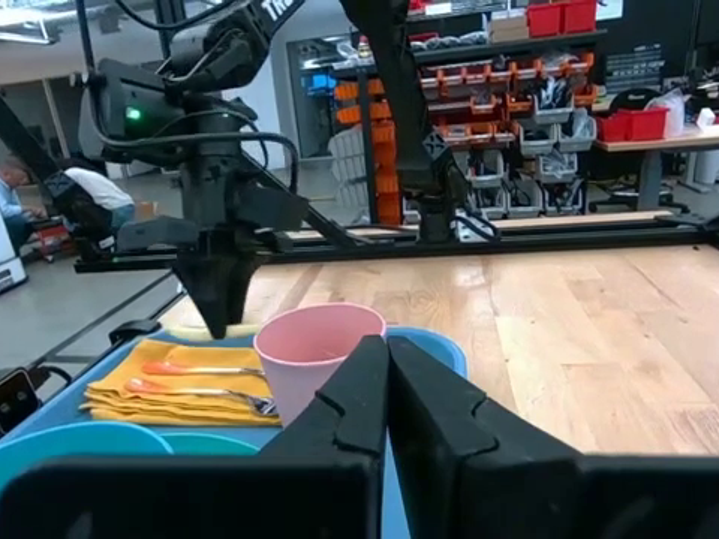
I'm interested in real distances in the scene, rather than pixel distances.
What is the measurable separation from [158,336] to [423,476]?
20.32 inches

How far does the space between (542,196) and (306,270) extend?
1886 millimetres

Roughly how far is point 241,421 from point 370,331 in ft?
0.521

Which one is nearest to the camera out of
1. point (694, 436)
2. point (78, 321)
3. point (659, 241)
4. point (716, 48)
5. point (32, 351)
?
point (694, 436)

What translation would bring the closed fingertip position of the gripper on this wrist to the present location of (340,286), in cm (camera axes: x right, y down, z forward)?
(-3.2, 0.5, 55.9)

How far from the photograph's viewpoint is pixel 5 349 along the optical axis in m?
2.474

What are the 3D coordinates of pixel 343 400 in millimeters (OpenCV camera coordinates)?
(-2, 19, 72)

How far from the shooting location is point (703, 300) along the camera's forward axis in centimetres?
53.0

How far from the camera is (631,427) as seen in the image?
0.355 meters

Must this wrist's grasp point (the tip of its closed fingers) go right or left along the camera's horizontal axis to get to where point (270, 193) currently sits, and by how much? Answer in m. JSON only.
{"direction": "left", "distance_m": 0.081}

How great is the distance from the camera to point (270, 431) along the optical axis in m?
0.384

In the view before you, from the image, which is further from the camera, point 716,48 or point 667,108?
point 716,48

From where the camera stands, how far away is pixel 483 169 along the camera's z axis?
7.997 feet

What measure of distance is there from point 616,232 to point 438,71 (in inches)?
75.97

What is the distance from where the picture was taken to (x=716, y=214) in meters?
0.681

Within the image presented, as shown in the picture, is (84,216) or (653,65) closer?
(84,216)

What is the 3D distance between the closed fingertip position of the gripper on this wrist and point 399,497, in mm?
235

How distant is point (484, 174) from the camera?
242.9cm

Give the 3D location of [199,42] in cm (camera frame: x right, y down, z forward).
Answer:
(-13.2, -18.7, 39.0)

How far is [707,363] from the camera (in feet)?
1.383

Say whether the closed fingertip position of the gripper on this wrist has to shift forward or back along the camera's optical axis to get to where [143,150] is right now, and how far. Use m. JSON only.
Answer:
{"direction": "forward", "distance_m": 0.261}

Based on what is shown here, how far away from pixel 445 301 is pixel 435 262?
0.468 ft

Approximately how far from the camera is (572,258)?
685 mm

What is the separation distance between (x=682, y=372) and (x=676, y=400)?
0.150 feet

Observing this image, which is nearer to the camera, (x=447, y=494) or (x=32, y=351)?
(x=447, y=494)

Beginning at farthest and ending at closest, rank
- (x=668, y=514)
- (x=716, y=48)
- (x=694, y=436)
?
(x=716, y=48) > (x=694, y=436) > (x=668, y=514)

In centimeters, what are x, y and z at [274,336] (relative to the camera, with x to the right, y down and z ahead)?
(-5.6, 4.4, 31.8)
